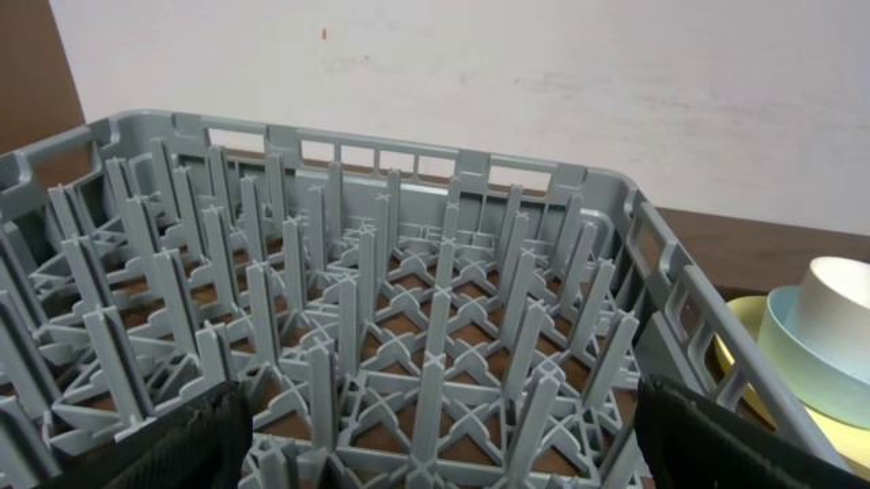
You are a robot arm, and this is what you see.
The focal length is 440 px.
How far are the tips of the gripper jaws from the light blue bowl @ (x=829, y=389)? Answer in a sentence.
The gap from the gripper tips to the light blue bowl @ (x=829, y=389) is around 34.2 centimetres.
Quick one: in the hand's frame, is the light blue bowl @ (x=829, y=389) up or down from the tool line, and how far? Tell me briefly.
Move the gripper 14.7 centimetres down.
